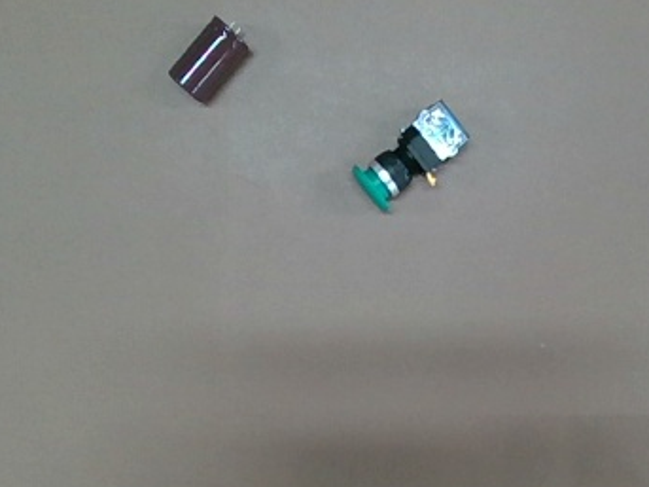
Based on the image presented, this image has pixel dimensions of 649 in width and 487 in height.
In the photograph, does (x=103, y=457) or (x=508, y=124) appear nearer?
(x=508, y=124)

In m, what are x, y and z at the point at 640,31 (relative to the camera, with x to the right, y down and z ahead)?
(0.220, -0.147, 0.512)

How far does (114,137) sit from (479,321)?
29.5 centimetres

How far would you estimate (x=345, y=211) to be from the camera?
53.6cm

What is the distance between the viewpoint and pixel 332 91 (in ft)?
1.747

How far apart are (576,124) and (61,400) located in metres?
0.432

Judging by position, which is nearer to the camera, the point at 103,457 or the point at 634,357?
the point at 634,357

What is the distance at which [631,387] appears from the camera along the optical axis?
52.6cm

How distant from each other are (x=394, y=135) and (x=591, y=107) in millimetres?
140

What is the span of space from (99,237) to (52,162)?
0.063 metres

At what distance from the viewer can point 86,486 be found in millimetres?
565

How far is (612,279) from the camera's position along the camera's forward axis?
52.3 cm

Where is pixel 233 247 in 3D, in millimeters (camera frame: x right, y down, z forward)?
(-65, 4, 544)

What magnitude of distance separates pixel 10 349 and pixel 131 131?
0.617ft

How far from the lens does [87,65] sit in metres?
0.546

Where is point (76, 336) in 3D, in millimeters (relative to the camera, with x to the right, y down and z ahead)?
(-185, 70, 558)

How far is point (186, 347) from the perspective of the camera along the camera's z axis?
1.810 feet

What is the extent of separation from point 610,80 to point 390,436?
302 mm

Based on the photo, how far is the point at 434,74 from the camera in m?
0.526

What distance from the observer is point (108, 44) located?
21.39 inches
